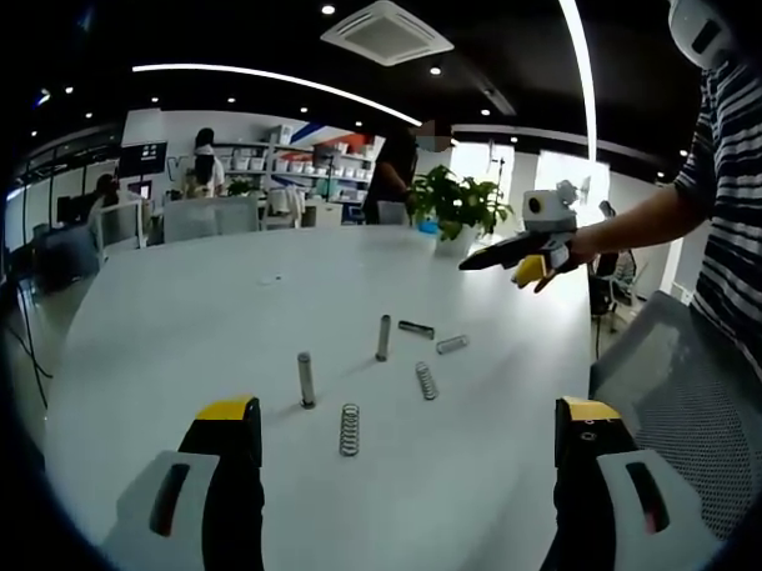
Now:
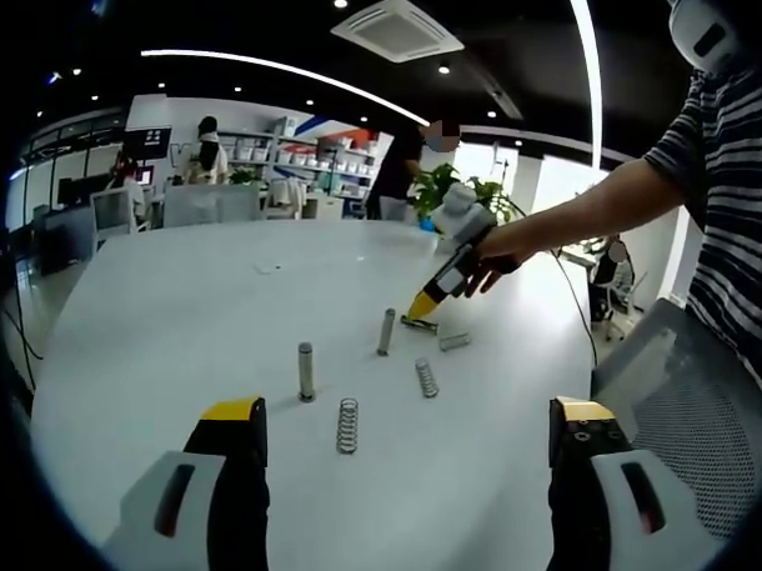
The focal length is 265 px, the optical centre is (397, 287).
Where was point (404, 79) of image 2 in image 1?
[396, 82]
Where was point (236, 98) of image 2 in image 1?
[230, 108]
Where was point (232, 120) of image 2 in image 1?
[228, 131]
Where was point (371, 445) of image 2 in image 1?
[370, 447]
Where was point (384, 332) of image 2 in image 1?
[381, 338]
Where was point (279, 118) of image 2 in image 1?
[274, 126]
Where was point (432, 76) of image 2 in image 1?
[424, 78]
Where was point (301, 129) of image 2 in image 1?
[297, 136]
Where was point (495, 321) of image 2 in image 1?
[493, 322]
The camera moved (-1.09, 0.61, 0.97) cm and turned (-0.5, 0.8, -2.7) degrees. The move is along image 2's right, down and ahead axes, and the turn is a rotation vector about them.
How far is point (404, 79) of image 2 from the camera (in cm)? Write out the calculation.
Same point in image 1: (396, 82)
Lens distortion: too large to triangulate
Depth ≈ 299.6 cm
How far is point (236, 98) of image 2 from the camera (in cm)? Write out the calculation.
Same point in image 1: (230, 108)
Lens distortion: too large to triangulate
Depth ≈ 292.6 cm
